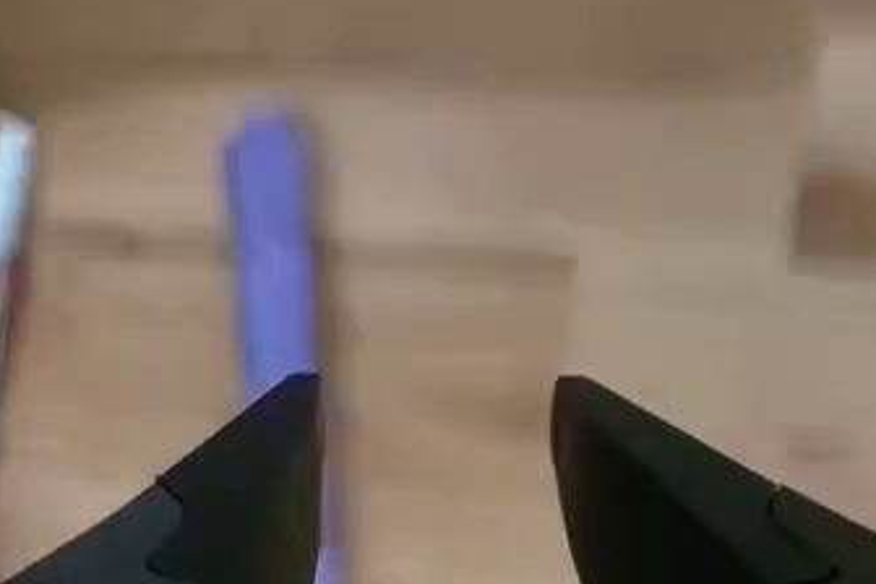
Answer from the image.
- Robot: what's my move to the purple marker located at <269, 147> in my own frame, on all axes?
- 32 mm to the left, 21 mm up, 72 mm forward
